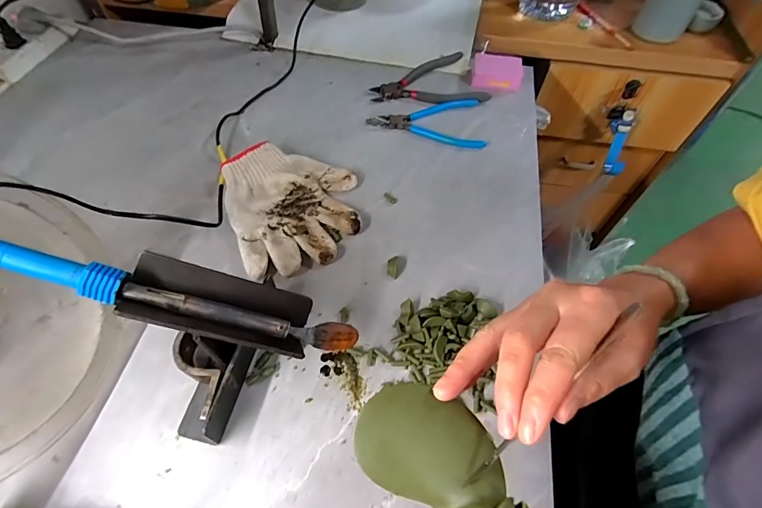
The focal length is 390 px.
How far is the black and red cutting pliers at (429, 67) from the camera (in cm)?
59.9
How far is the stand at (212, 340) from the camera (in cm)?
30.9
